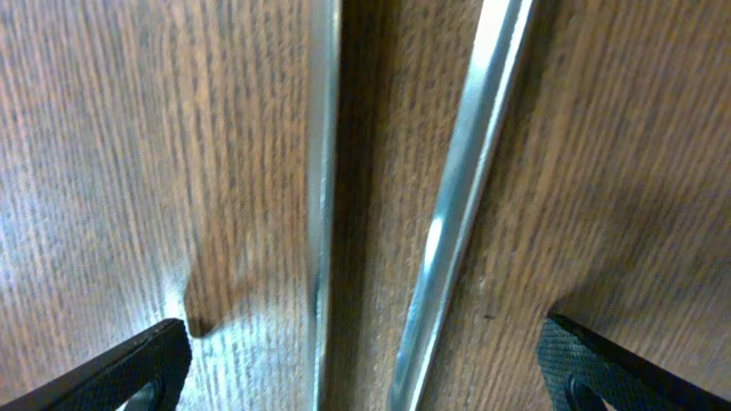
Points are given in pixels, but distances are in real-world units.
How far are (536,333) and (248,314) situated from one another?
0.08 m

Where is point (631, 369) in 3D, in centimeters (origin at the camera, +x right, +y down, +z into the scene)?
(4.7, 2.9, 6.5)

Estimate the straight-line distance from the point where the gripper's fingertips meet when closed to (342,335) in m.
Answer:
0.008

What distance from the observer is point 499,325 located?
3.85 inches

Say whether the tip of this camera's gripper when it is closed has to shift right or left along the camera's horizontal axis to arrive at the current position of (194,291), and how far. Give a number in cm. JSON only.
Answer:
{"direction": "left", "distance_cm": 4.4}

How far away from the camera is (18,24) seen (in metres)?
0.07

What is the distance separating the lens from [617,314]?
0.10 meters

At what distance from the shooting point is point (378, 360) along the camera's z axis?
0.10 meters

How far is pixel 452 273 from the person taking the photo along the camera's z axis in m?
0.09

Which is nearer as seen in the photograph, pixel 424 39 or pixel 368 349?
pixel 424 39

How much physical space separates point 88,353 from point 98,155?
0.200 ft

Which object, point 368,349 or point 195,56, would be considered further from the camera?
point 368,349

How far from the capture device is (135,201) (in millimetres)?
88

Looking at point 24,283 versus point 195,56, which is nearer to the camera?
point 195,56

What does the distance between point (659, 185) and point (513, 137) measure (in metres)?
0.04

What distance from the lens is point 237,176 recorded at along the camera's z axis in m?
0.09

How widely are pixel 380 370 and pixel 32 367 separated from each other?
10.3 centimetres

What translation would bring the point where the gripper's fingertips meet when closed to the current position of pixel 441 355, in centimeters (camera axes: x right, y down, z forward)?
(2.2, 0.7, 0.7)

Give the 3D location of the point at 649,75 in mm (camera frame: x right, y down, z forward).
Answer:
(57, -27, 75)

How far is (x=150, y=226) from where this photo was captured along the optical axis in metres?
0.09

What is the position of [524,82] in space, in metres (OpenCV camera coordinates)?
(0.033, -0.026, 0.076)

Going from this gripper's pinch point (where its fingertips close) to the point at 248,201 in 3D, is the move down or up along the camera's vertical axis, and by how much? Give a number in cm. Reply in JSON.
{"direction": "up", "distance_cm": 3.5}

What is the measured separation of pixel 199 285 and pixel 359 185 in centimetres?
5.0

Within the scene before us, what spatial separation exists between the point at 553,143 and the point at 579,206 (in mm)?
17

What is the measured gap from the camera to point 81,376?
2.54 inches
